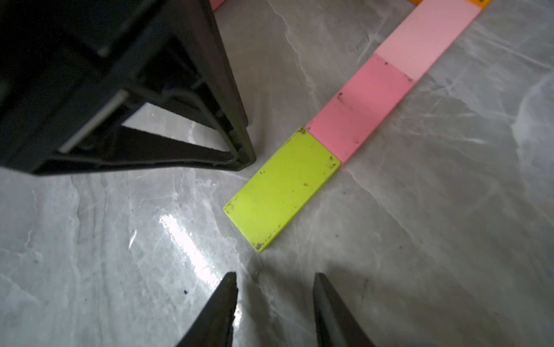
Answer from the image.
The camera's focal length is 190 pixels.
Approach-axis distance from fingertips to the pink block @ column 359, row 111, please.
Approximately 4.7 centimetres.

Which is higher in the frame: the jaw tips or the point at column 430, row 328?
The jaw tips.

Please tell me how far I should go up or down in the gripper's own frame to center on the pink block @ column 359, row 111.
Up by 6.8 centimetres.

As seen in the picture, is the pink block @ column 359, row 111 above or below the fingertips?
Above.

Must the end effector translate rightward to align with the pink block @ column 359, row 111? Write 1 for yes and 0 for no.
1

